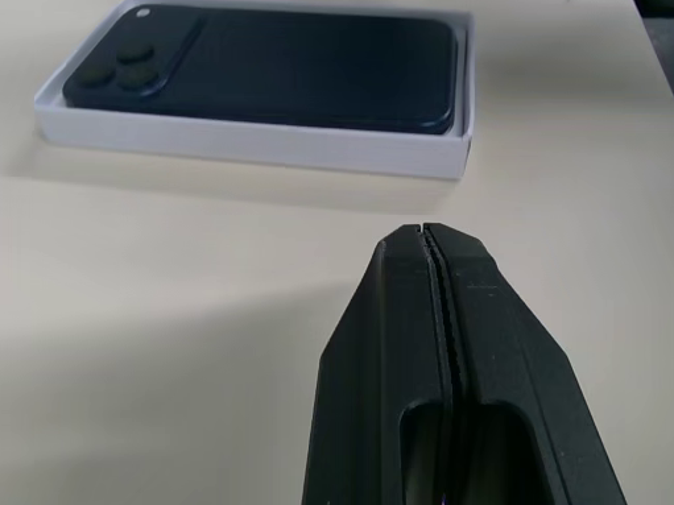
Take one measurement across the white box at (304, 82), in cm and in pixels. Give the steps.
Actual span ≈ 16.7 cm
Edges: (64, 63), (474, 97)
Span in pixels = sqrt((474 - 64)^2 + (97 - 63)^2) = 411 px
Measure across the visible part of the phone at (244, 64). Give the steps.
Actual span ≈ 15.0 cm
Edges: (88, 54), (455, 78)
Span in pixels = sqrt((455 - 88)^2 + (78 - 54)^2) = 368 px
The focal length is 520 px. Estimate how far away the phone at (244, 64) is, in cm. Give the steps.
Distance from the camera = focal length * actual span / span in pixels = 520 * 15.0 / 368 = 21.2 cm
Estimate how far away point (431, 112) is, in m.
0.19
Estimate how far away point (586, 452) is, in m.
0.06
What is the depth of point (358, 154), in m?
0.19
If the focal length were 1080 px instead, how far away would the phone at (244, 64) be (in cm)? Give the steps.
Distance from the camera = focal length * actual span / span in pixels = 1080 * 15.0 / 368 = 44.0 cm
